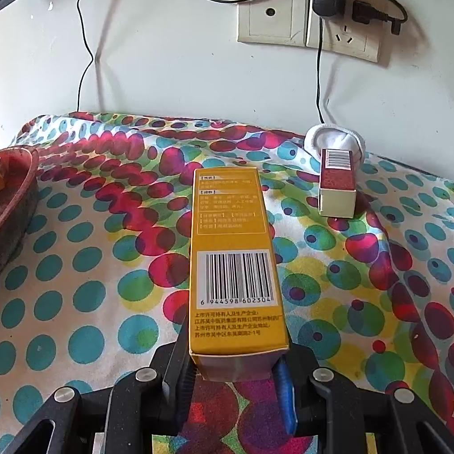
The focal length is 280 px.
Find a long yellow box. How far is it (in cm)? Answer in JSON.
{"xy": [238, 333], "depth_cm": 8.0}
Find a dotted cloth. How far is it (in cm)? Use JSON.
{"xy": [397, 295], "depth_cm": 14.8}
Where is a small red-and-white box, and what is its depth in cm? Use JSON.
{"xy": [338, 186], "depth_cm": 19.2}
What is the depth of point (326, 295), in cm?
16.3
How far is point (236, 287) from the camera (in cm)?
8.6
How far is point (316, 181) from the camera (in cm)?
24.9
